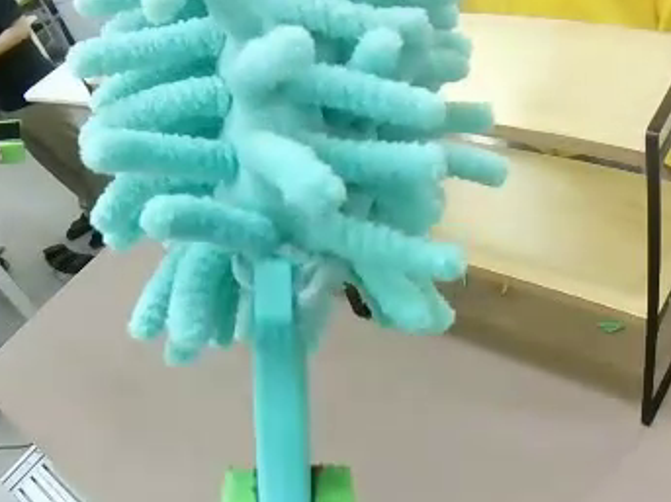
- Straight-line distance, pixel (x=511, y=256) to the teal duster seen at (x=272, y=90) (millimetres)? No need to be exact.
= 633
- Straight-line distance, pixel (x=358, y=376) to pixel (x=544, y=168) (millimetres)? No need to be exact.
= 337
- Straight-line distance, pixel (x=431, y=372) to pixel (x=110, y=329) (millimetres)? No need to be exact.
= 550
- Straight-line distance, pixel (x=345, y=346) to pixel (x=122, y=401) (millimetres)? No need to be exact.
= 337
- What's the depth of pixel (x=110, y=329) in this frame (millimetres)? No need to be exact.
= 1103
